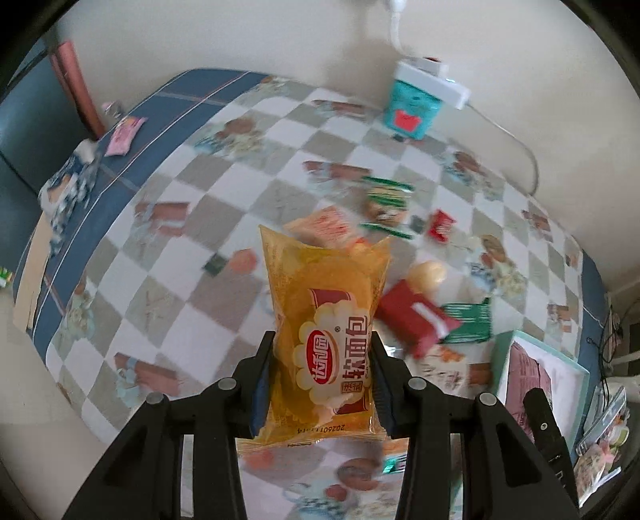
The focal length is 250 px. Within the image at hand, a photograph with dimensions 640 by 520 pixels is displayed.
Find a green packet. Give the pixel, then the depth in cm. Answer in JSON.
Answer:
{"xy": [468, 324], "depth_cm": 22.5}

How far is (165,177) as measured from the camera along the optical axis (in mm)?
283

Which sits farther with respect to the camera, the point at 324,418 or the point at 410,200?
the point at 410,200

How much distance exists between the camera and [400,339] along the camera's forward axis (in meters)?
0.220

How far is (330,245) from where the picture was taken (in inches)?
8.91

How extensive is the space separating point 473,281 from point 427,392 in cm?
26.2

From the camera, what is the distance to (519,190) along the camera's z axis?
345mm

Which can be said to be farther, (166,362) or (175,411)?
(166,362)

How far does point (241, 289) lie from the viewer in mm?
242

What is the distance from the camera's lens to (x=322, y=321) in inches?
3.50

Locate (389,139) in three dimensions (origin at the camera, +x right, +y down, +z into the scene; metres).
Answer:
(0.115, -0.220, 0.343)

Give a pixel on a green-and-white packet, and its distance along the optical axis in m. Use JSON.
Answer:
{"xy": [386, 198], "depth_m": 0.271}

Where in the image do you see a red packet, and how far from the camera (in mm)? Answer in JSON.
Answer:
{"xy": [414, 320], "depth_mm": 211}

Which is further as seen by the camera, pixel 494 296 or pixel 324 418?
pixel 494 296

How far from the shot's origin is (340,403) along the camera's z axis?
0.084 meters

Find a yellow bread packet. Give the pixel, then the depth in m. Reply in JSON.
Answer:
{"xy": [326, 340], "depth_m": 0.087}

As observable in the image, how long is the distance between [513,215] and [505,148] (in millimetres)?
134

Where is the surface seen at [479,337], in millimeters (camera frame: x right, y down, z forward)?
(177, 69, 223)

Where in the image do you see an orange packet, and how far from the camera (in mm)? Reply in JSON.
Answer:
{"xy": [326, 226], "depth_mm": 231}

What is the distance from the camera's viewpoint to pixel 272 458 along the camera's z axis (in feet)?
0.613

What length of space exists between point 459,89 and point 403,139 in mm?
136

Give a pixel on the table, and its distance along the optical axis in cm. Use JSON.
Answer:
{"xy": [160, 248], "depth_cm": 24.8}

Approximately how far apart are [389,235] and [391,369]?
0.724ft
